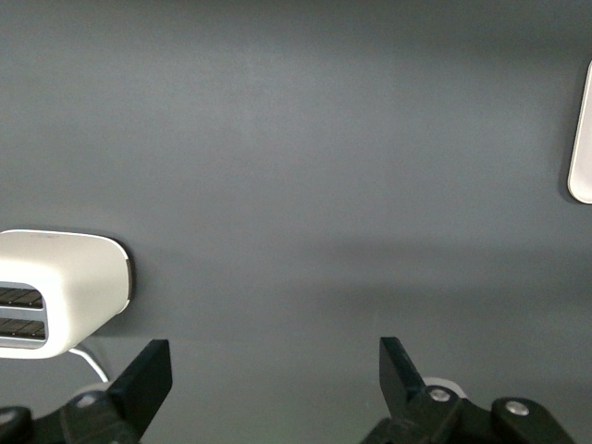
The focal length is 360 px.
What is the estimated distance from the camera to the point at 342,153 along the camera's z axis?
0.537 meters

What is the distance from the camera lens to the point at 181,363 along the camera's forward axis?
61.9 centimetres

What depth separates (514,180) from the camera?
1.748 ft

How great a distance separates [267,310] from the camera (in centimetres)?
59.2

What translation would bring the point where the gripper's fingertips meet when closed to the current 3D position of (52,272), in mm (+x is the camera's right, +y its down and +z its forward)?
(-287, -6, 264)

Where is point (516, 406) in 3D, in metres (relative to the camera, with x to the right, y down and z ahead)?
(0.059, 0.049, 0.096)

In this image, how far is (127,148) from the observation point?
551 mm

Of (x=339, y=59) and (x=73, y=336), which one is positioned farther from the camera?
(x=339, y=59)

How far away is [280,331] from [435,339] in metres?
0.255

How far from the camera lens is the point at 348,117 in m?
0.527

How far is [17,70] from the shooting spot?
1.761 feet

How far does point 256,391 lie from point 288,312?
0.160m

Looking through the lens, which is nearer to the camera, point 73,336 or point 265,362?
point 73,336

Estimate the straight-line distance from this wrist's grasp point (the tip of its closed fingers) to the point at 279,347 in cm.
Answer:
46.2

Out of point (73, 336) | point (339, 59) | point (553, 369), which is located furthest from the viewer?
point (553, 369)

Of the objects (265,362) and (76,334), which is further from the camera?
(265,362)

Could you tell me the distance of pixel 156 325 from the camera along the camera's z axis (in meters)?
0.607

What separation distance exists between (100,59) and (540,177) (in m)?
0.679

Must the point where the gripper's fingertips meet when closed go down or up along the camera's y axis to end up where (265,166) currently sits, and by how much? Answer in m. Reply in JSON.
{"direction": "up", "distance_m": 0.153}

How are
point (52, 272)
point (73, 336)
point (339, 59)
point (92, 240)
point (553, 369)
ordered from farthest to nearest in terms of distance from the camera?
point (553, 369)
point (92, 240)
point (339, 59)
point (73, 336)
point (52, 272)

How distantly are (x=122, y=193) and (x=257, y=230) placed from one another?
0.222m

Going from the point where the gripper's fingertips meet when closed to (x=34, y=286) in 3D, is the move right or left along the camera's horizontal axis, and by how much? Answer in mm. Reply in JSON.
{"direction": "left", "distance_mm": 305}

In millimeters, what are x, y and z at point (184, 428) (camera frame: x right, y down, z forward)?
(-207, 368, 644)

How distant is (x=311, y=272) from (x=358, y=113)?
0.833 feet

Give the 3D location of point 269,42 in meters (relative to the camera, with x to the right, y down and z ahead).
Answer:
(-0.042, -0.264, 0.512)

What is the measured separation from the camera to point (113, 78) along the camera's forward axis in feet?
1.746

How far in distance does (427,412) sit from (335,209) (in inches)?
18.23
